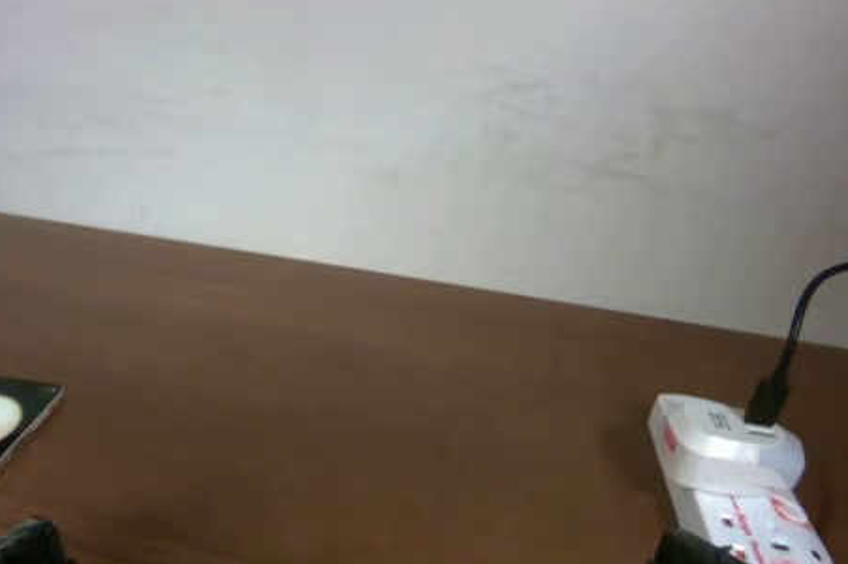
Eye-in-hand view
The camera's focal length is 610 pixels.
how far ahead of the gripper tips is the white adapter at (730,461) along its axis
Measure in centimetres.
19.9 centimetres

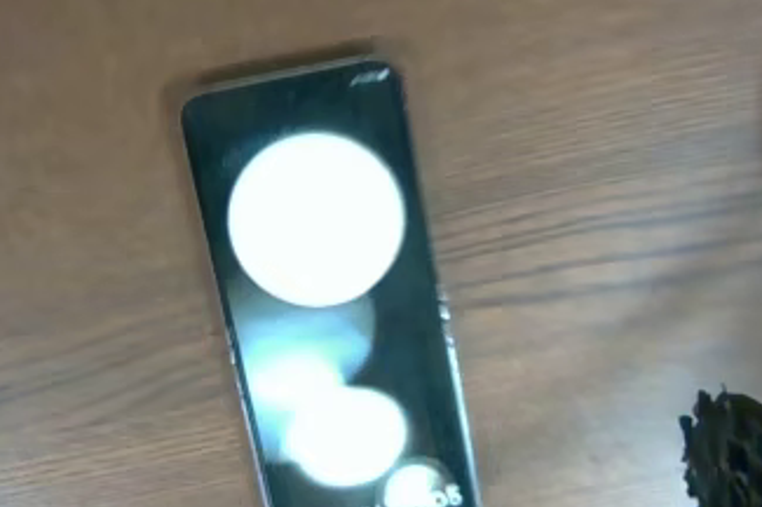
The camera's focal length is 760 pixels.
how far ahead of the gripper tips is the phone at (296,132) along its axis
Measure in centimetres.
15.1 centimetres

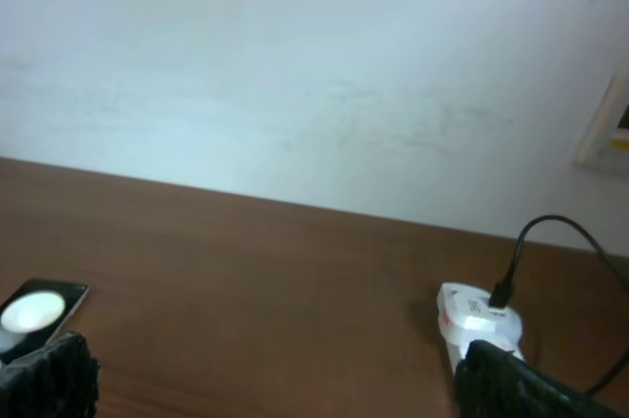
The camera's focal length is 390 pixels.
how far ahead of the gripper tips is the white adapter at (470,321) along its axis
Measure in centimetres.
21.7 centimetres

